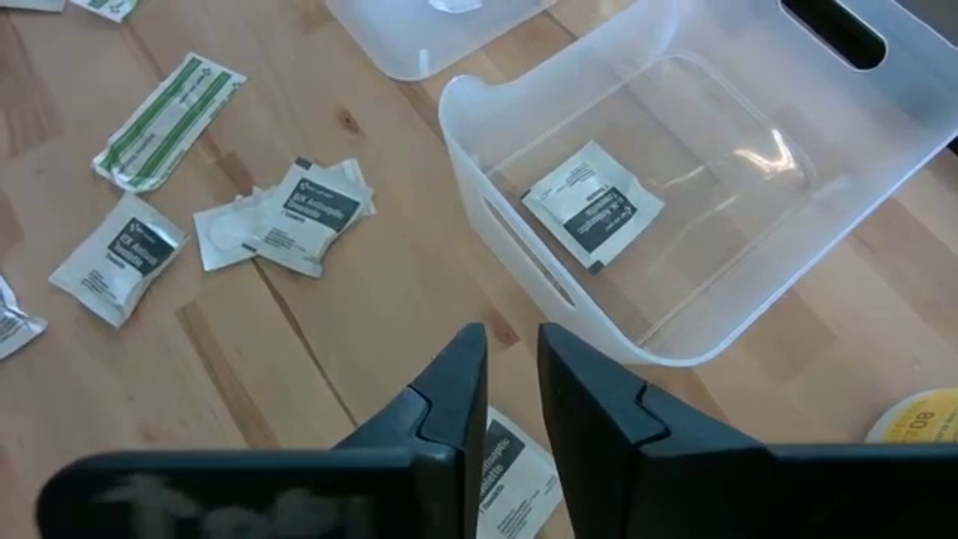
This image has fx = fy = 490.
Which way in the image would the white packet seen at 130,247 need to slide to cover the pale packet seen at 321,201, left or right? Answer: right
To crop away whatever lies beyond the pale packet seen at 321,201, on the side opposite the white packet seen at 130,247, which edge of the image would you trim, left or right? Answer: right
